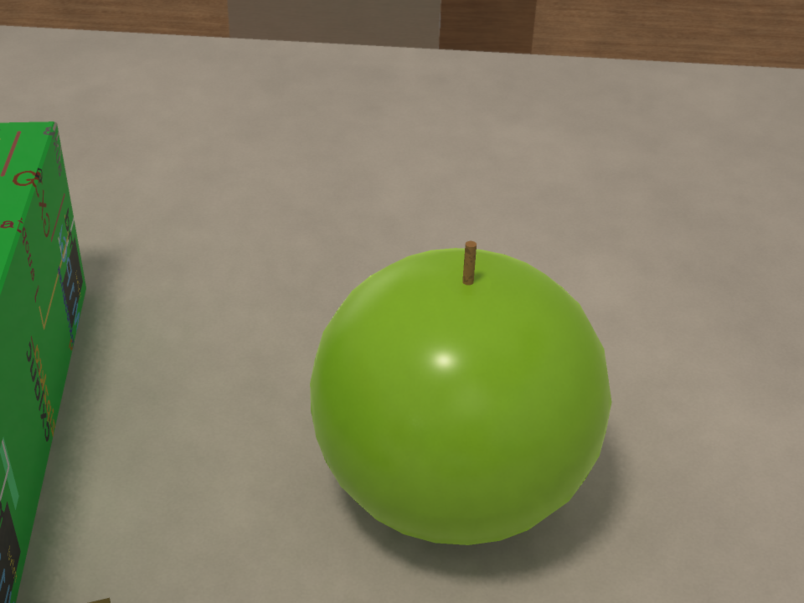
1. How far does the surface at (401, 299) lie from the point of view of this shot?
0.242 metres
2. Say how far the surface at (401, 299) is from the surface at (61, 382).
0.118 metres
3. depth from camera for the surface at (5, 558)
0.243 metres
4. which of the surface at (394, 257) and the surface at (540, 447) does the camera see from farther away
the surface at (394, 257)
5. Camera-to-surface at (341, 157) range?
0.425 metres
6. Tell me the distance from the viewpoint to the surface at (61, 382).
0.308 metres
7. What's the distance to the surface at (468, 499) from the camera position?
0.235 metres
